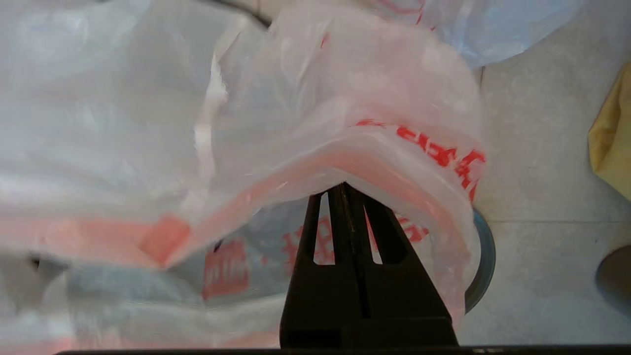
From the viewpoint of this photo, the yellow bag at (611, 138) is 398 millimetres away.
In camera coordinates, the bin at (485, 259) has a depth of 486 millimetres.
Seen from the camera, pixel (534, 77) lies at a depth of 405 millimetres.
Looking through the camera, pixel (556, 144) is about 431 millimetres away.
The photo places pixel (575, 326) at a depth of 515 millimetres.
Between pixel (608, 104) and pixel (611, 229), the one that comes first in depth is pixel (608, 104).
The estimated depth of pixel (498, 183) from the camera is 455 millimetres.
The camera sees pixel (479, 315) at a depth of 518 millimetres.
